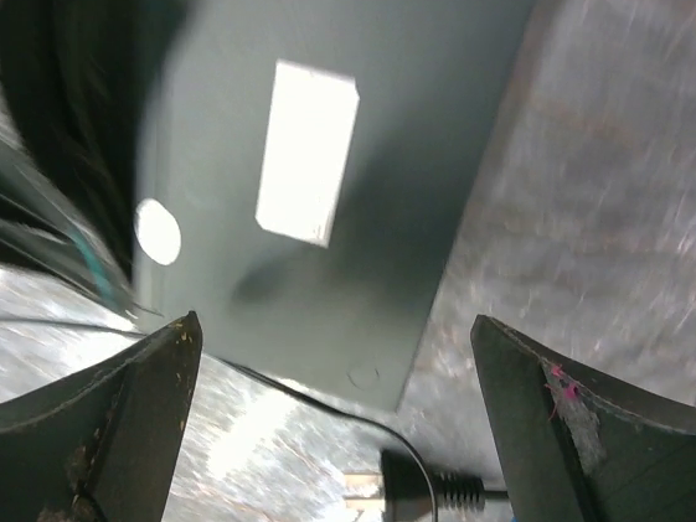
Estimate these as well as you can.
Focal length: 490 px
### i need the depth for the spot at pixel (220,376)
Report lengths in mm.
~211 millimeters

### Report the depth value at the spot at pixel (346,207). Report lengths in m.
~0.140 meters

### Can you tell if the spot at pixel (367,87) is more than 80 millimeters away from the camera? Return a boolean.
True

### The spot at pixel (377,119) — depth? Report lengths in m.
~0.128 meters

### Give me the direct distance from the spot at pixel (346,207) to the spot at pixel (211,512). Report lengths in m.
~0.196 meters

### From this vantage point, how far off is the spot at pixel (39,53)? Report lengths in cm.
~10.8 centimeters

